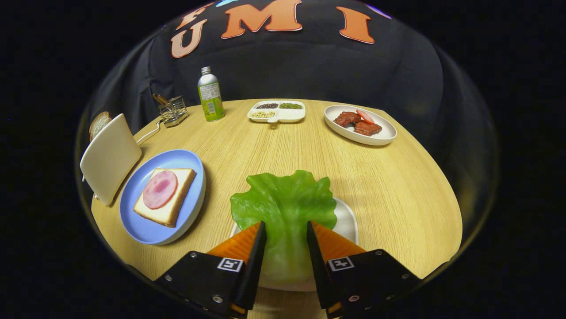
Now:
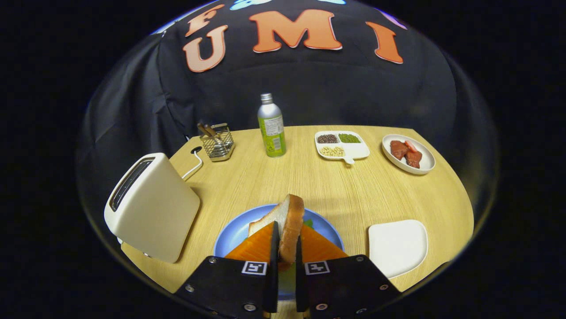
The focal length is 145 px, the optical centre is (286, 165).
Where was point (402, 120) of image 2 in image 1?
[372, 100]
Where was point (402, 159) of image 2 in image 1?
[348, 127]
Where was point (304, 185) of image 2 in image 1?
[218, 141]
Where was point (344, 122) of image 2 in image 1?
[302, 97]
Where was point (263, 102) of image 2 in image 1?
[203, 73]
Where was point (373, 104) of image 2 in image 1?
[335, 81]
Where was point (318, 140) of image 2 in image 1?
[257, 107]
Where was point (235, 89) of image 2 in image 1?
hidden
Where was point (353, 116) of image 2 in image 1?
[312, 92]
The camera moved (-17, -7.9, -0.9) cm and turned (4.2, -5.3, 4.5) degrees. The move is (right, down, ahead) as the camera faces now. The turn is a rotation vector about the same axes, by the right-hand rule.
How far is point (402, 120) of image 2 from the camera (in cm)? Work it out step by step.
Same point in image 1: (372, 100)
Lens distortion: too large to triangulate
Depth ≈ 51.9 cm
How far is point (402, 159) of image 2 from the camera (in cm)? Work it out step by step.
Same point in image 1: (348, 127)
Lens distortion: too large to triangulate
Depth ≈ 33.7 cm
